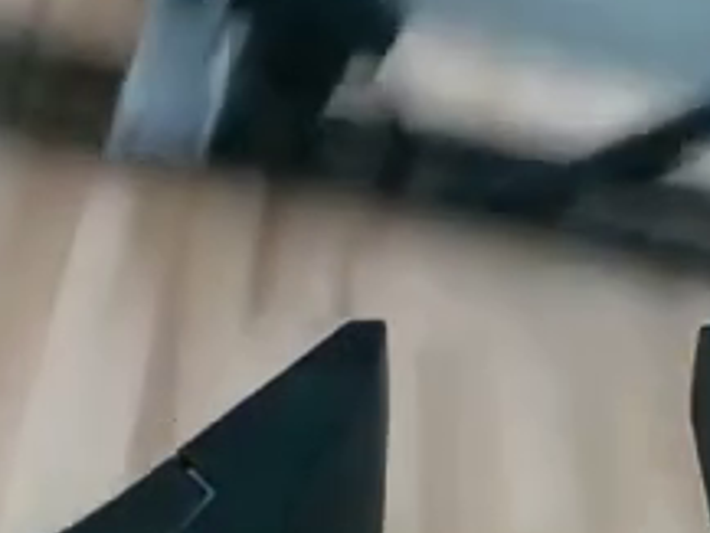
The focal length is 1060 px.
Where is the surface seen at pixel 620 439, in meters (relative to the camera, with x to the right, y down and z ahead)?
(0.133, 0.086, 0.527)

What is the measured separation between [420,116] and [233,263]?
0.510 feet

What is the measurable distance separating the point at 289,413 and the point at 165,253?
0.43 m

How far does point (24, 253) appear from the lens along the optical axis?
0.48m

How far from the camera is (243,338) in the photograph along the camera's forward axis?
1.605ft

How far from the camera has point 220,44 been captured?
0.53 metres

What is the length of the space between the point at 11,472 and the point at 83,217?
0.416ft

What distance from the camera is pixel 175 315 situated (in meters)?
0.48

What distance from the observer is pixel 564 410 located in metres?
0.53

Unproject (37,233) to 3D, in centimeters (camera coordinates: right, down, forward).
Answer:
(-14.0, -1.5, 48.7)

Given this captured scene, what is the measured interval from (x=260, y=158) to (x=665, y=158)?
258mm

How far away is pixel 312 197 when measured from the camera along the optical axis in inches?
21.92

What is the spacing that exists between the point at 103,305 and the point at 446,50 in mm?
277

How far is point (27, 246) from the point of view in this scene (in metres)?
0.48

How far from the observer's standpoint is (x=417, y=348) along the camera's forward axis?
0.52 meters

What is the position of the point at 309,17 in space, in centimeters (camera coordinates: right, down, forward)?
(-2.2, -12.3, 51.8)

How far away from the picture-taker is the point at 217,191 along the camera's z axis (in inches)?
20.98
